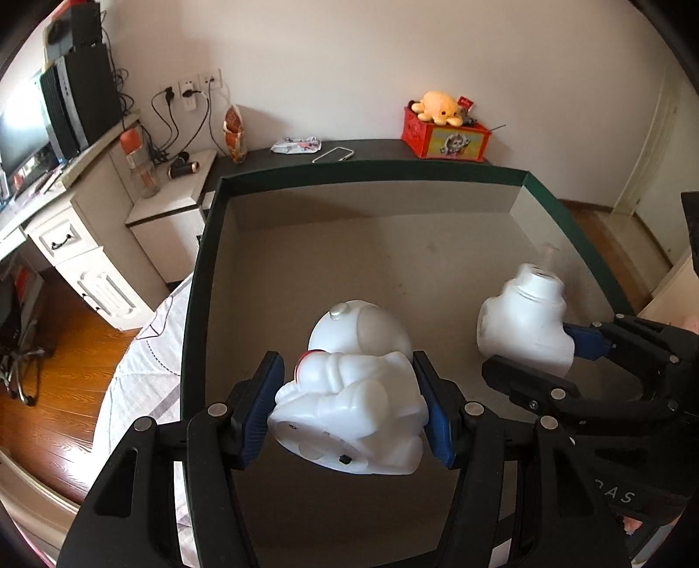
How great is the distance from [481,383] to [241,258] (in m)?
0.179

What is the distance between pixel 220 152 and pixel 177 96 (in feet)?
1.050

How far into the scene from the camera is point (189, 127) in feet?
2.565

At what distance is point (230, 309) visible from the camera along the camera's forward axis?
0.159 metres

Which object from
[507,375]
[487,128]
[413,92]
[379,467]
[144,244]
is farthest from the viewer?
[487,128]

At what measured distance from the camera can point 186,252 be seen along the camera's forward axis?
85.2cm

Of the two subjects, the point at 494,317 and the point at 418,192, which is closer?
the point at 494,317

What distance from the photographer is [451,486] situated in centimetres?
10.2

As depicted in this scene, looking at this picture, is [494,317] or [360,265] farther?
[360,265]

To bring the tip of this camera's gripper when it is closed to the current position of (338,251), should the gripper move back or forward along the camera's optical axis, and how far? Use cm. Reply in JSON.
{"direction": "forward", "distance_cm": 6.2}

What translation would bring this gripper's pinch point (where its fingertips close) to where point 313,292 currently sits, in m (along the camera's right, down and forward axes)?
(-0.019, -0.031, 0.041)

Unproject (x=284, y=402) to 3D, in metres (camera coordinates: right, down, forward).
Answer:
(-0.020, 0.038, 0.083)

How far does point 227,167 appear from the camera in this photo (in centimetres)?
86.1

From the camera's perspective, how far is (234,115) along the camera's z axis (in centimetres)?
77.4

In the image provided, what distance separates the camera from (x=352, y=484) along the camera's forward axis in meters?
0.105

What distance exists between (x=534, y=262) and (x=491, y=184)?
0.266ft

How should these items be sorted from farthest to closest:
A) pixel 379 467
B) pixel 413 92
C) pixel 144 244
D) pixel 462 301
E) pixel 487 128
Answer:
pixel 487 128, pixel 413 92, pixel 144 244, pixel 462 301, pixel 379 467

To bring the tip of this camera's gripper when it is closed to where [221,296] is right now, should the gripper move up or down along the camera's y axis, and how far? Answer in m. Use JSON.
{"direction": "up", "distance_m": 0.029}

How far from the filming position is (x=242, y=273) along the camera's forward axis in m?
0.177

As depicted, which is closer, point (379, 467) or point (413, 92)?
point (379, 467)

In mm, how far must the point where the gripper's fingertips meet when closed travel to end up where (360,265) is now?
75

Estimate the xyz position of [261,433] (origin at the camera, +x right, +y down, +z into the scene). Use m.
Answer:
(-0.027, 0.049, 0.078)

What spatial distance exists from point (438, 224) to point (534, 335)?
0.139 meters

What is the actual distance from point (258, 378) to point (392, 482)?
0.085 m

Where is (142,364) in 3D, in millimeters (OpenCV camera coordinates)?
(-135, 52, 139)

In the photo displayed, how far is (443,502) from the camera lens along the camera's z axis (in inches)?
3.82

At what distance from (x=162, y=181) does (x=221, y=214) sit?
0.906 m
